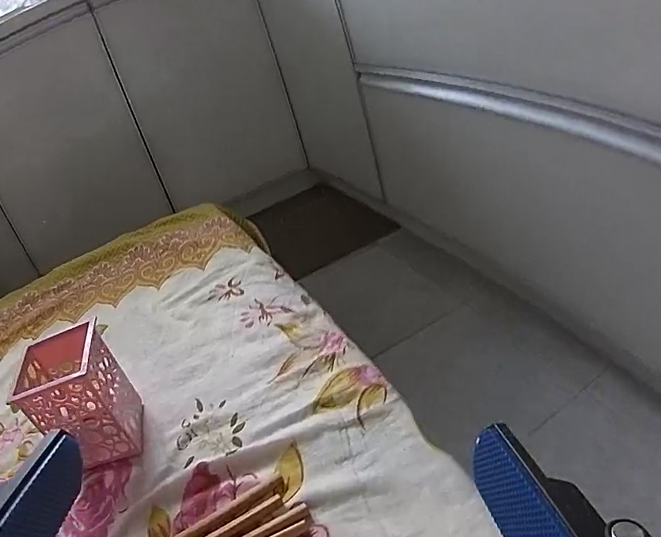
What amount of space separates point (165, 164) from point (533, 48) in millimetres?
945

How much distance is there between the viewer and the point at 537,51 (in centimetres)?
52.2

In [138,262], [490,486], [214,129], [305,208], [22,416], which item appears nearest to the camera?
[490,486]

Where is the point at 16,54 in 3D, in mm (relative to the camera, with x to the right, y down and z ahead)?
(-708, -515, 882)

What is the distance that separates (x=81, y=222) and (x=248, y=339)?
88.7 cm

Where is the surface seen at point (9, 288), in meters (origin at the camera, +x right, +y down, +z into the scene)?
(-0.839, 0.041, 1.083)

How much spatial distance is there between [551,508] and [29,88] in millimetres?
1224

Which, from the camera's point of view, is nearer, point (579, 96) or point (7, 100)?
point (579, 96)

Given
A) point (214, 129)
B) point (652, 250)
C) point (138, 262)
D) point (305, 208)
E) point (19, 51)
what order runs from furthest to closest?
point (305, 208) > point (214, 129) > point (19, 51) > point (138, 262) > point (652, 250)

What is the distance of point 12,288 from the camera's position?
1088 millimetres

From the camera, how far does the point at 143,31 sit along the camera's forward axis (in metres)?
1.016

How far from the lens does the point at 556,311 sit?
2.410 ft

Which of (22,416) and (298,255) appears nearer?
(22,416)

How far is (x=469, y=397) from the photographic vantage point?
2.361ft

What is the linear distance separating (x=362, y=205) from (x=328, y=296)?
383 mm

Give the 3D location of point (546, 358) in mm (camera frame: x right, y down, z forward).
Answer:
(360, 142, 743)

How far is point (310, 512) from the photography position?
29.4 cm

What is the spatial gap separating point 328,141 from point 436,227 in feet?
1.321

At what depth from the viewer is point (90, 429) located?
0.340 meters

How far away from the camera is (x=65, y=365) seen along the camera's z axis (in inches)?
14.82

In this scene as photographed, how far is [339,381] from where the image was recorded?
1.265ft

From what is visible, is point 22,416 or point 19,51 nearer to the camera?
point 22,416

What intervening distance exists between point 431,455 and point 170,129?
3.536 feet
